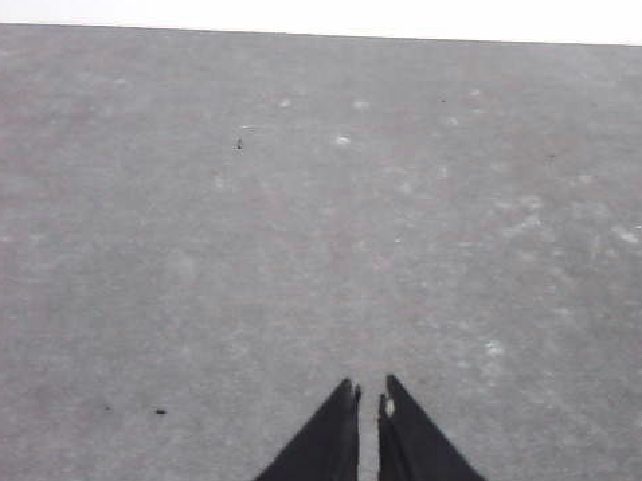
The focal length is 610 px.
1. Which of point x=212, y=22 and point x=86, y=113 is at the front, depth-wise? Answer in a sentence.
Depth-wise, of point x=212, y=22 and point x=86, y=113, the nearer is point x=86, y=113.
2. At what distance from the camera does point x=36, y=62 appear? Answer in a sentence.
From the lens, point x=36, y=62 is about 60.2 cm away.
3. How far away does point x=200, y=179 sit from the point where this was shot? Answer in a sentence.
Along the camera's viewing axis, point x=200, y=179 is 42.3 cm out.
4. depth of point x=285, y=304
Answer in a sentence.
The depth of point x=285, y=304 is 31.6 cm.
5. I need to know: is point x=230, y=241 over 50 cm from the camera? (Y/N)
N.
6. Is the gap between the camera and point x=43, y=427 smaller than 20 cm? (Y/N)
N.
